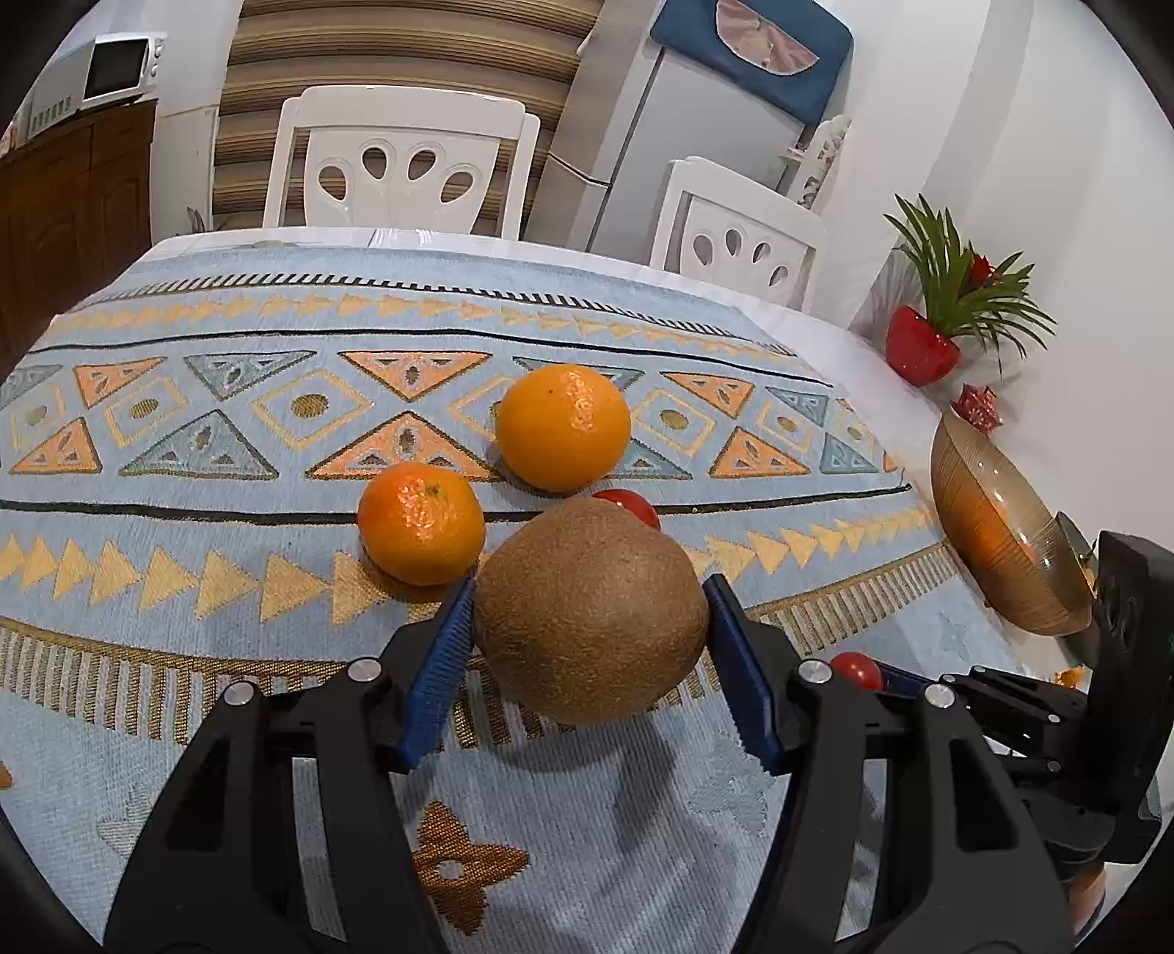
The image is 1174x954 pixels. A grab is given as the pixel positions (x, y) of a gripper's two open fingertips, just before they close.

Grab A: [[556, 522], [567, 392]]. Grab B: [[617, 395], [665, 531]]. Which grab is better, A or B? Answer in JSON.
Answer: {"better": "A", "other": "slips"}

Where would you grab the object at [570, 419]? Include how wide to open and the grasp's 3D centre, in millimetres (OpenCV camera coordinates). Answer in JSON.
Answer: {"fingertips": [[462, 409], [650, 487]], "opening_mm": 90, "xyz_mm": [-13, -10, 197]}

